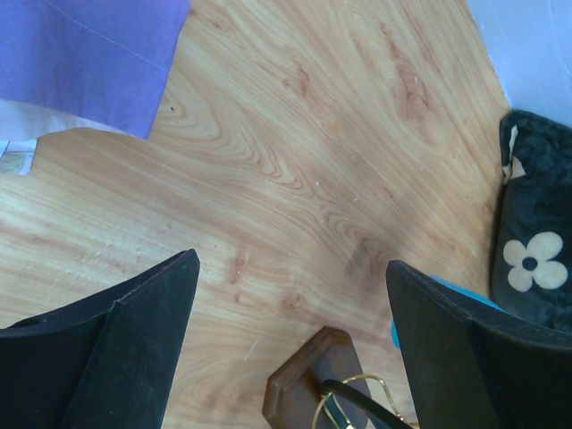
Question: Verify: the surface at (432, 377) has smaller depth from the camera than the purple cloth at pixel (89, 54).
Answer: Yes

